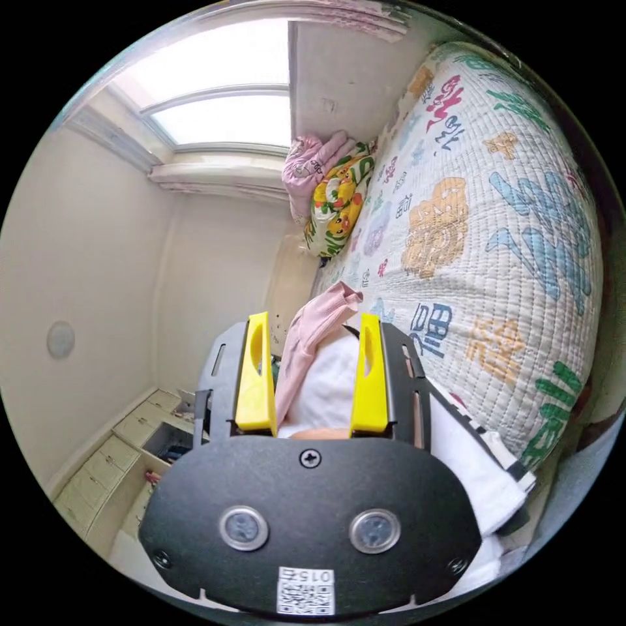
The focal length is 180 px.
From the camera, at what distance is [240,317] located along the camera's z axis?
2.24 meters

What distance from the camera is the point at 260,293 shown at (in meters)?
2.22

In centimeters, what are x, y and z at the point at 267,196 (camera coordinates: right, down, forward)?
(-44.7, -125.0, 164.5)

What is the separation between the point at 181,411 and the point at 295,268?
2.62 meters

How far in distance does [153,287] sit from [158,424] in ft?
6.28

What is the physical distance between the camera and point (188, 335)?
224.6cm

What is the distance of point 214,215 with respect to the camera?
79.64 inches

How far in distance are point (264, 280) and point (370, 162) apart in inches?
68.69

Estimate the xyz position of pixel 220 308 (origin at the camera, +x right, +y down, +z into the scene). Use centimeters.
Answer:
(-116.7, -11.1, 222.2)

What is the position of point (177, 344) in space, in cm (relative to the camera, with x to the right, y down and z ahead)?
(-194.5, 39.5, 225.3)

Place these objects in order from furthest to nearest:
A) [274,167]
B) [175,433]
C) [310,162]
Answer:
[175,433]
[274,167]
[310,162]

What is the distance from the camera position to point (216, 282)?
2168 mm

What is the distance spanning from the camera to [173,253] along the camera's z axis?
2.07 meters

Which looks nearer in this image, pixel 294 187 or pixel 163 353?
pixel 294 187

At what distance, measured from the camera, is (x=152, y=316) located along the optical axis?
214.8 cm

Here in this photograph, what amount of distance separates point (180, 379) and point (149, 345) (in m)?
0.72

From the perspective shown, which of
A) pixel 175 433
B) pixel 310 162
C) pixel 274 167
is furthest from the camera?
pixel 175 433

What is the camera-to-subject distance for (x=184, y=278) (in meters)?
2.13

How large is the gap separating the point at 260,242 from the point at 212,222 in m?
0.74

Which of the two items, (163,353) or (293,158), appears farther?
(163,353)

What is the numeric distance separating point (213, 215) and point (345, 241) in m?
2.00

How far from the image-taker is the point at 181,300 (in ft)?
7.12

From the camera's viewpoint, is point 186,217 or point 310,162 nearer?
point 310,162
